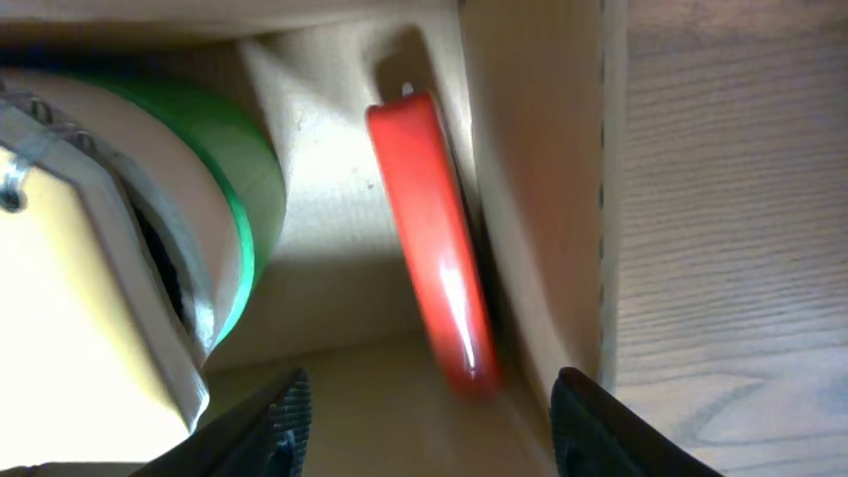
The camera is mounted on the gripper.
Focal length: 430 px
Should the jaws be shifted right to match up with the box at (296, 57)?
no
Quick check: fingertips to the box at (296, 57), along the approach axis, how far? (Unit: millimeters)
Looking down the gripper's axis, the fingertips are behind the box at (296, 57) by 87 mm.
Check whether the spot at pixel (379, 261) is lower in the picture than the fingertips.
No.
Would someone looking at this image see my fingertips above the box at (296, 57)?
No.
